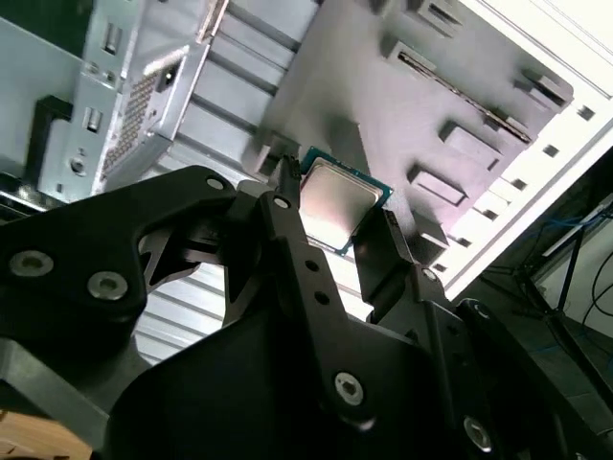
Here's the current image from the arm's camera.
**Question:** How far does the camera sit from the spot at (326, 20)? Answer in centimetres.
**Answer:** 29.0

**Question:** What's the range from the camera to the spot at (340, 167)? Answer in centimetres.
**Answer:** 14.6

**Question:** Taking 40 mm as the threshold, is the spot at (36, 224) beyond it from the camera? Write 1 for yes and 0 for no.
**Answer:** 1

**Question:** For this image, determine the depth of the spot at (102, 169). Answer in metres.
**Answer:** 0.183

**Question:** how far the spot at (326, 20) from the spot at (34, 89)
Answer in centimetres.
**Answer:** 20.7

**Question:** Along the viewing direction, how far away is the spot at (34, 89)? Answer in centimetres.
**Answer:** 17.5

